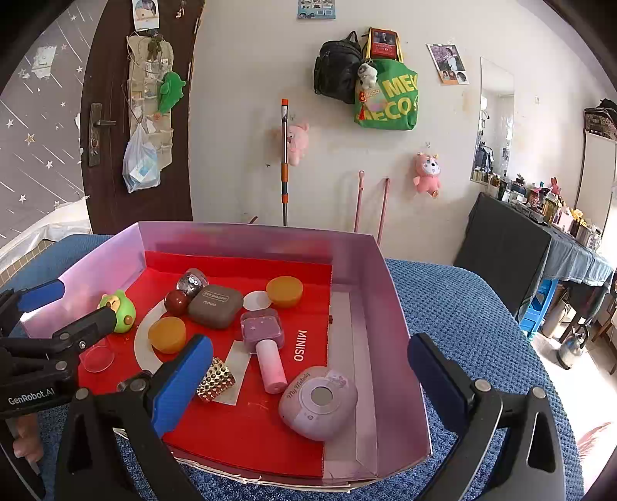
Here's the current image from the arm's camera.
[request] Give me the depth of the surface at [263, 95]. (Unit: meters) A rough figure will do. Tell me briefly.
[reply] The camera is separated from the surface at [263, 95] by 1.00 meters.
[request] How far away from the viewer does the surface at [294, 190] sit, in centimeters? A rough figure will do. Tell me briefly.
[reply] The range from the camera to the surface at [294, 190] is 127 centimeters.
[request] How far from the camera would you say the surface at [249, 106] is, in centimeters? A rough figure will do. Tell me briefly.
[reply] The distance between the lens and the surface at [249, 106] is 104 centimeters.
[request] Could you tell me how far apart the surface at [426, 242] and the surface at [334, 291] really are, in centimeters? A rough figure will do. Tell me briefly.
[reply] As the crow flies, the surface at [426, 242] to the surface at [334, 291] is 130 centimeters.
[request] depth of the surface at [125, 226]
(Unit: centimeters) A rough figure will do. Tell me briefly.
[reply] The camera is separated from the surface at [125, 226] by 81 centimeters.
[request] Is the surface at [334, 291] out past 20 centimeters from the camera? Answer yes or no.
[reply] yes
